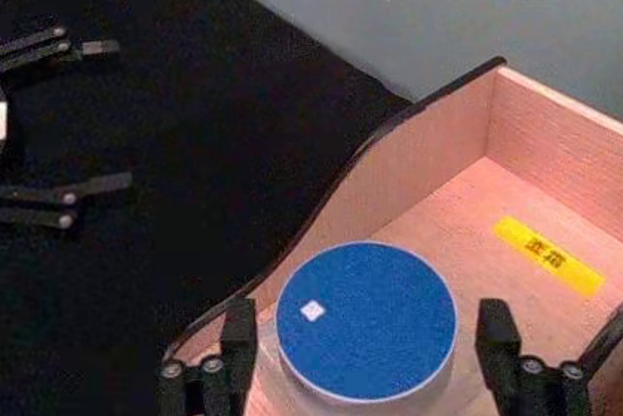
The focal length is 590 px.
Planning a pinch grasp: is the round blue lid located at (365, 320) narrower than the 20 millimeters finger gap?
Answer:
no
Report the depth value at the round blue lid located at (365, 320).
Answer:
149 millimeters
